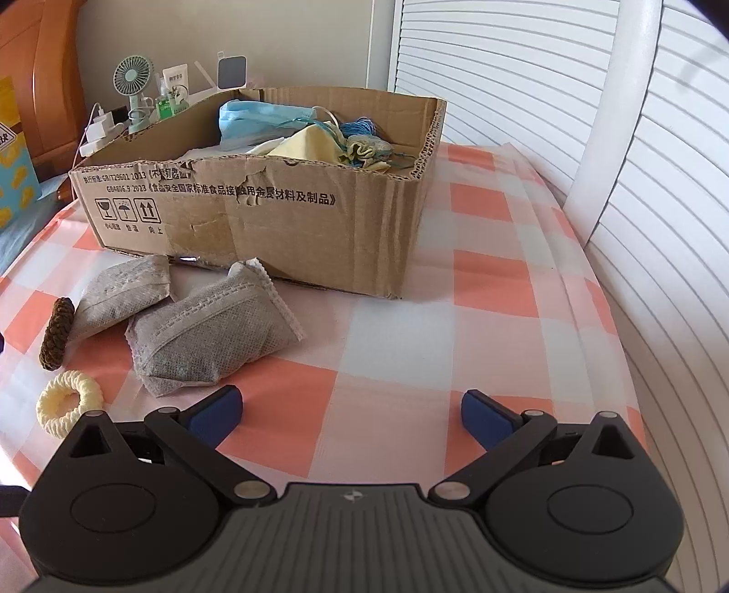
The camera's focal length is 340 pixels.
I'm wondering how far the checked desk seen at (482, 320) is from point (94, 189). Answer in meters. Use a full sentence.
Point (94, 189) and the checked desk seen at (482, 320) are 0.276 m apart.

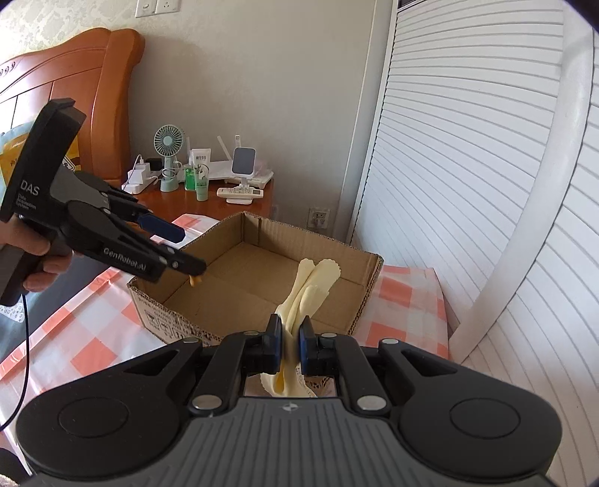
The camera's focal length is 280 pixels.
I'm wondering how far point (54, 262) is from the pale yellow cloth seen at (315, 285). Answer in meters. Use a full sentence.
The pale yellow cloth seen at (315, 285) and point (54, 262) are 0.200 m apart.

